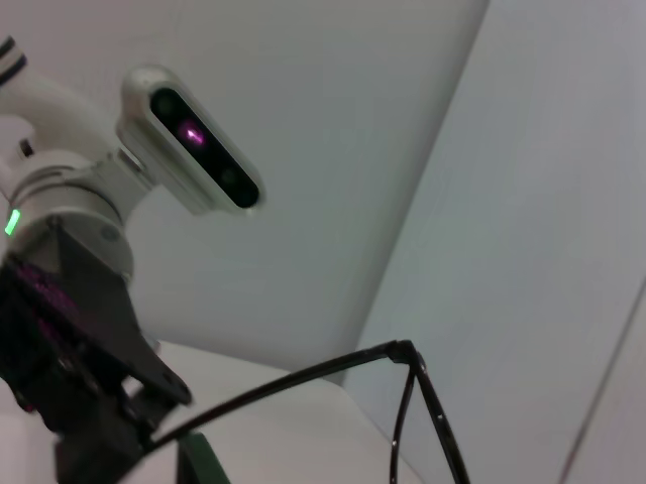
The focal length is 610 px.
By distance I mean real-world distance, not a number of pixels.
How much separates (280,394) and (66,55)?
48.7 centimetres

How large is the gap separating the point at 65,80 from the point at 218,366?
401mm

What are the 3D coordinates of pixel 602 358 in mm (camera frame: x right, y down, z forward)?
(230, 97, 523)

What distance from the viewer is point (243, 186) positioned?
0.324m

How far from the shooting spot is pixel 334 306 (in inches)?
36.16

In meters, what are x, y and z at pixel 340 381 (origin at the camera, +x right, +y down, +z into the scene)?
(0.016, 0.212, 0.939)

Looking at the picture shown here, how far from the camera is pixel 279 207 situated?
0.838 meters

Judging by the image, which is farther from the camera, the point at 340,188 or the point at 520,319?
the point at 340,188

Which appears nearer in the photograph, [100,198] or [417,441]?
[100,198]

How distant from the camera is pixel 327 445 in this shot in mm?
719

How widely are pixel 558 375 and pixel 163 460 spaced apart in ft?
1.196

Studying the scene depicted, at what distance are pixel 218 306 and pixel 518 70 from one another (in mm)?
495

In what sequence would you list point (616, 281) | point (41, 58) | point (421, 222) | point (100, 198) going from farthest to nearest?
point (421, 222) > point (41, 58) > point (616, 281) > point (100, 198)

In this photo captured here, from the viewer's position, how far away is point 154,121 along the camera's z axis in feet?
0.990

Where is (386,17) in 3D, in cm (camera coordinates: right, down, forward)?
(7.4, -29.8, 80.9)

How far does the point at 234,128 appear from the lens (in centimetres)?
78.3

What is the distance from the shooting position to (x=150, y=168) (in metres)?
0.329

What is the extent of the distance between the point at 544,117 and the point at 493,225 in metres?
0.131

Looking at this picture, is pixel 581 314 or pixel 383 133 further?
pixel 383 133

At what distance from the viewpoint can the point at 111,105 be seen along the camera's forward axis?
2.359 feet

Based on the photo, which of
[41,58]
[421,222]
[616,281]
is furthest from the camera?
[421,222]

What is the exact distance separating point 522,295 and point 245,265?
0.381 m

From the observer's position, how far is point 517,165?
2.292 ft
